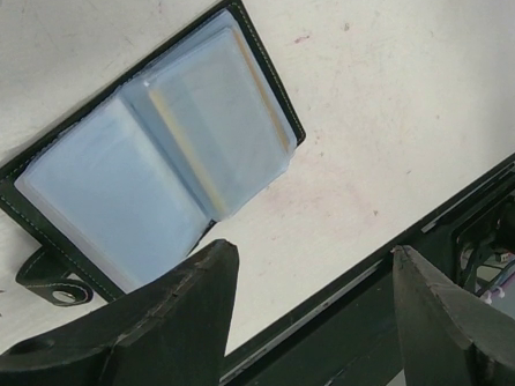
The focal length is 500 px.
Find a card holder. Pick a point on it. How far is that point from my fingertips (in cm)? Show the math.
Where the fingertips would meet: at (312, 254), depth ≈ 14.9 cm
Card holder: at (180, 139), depth ≈ 26.6 cm
Forward = object depth - fingertip depth = 26.6 - 14.9 = 11.7 cm
Right of the fingertips ≈ -7.4 cm
Down from the fingertips ≈ -4.8 cm
Total distance = √(forward² + right² + down²) = √(11.7² + (-7.4)² + (-4.8)²) = 14.7 cm
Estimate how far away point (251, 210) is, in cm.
32.9
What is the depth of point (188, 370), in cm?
10.3
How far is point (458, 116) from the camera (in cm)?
47.8
